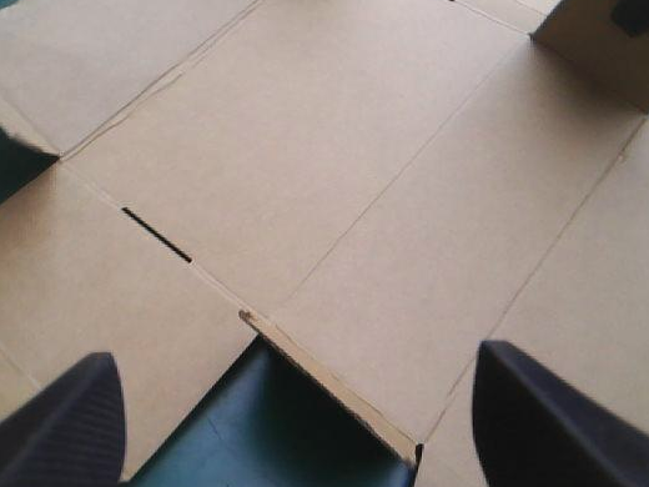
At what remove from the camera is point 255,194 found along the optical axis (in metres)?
0.401

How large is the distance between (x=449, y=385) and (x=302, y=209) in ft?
0.459

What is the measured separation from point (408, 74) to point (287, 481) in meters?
0.316

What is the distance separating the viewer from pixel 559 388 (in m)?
0.099

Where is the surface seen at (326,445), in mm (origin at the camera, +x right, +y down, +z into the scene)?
(1, 103, 320)

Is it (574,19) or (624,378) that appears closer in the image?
(624,378)

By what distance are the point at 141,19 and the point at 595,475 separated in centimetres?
48.4

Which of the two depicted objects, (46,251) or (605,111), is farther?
(605,111)

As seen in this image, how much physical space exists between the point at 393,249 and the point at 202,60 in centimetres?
21.0

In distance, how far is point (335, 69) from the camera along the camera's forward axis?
1.564 feet

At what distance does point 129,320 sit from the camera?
1.124 feet

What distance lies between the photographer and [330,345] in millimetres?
350

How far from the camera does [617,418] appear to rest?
8.9cm

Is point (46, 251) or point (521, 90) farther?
point (521, 90)

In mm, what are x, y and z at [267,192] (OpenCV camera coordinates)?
(-37, -33, 402)

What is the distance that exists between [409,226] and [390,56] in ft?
0.538

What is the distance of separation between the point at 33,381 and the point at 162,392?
0.067 metres

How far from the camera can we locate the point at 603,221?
425 millimetres

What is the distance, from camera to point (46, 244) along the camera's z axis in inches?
14.26

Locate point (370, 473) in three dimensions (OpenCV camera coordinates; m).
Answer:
(0.022, 0.115, 0.315)

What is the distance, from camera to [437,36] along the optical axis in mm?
511
